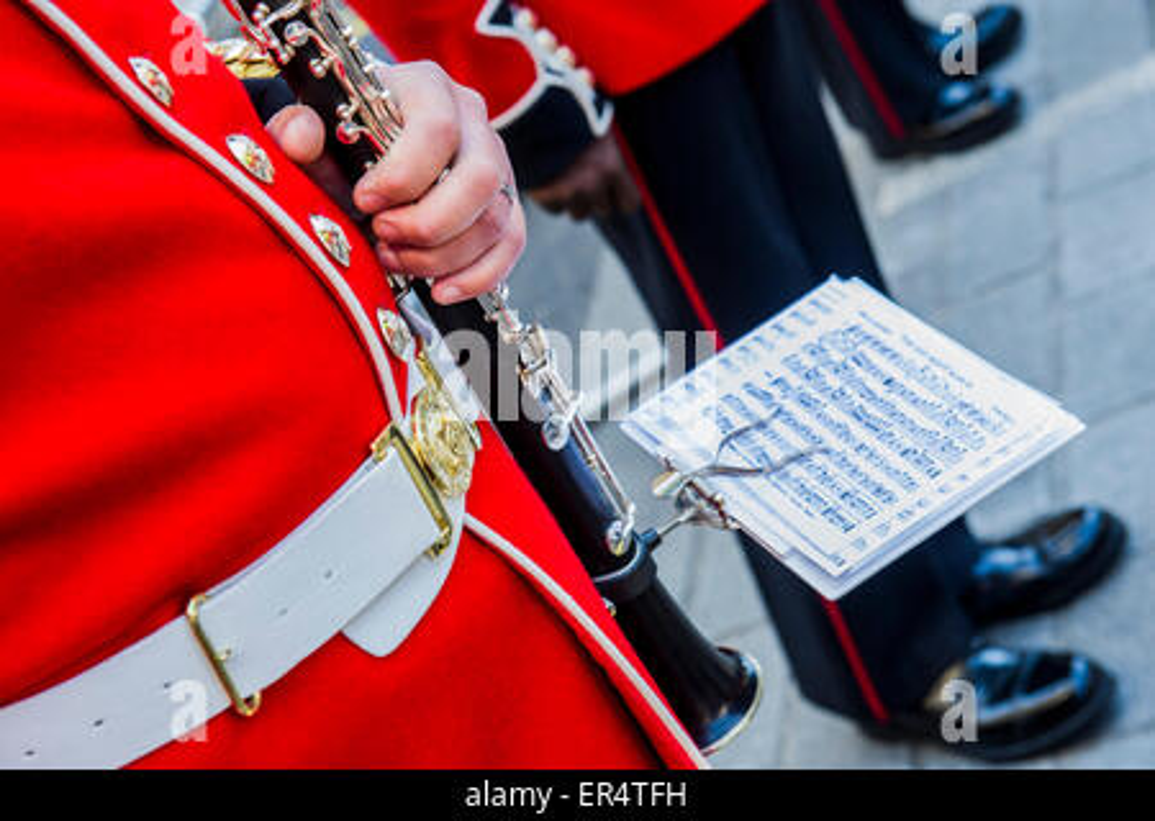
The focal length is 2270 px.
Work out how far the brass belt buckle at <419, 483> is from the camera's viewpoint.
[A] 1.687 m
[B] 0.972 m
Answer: B
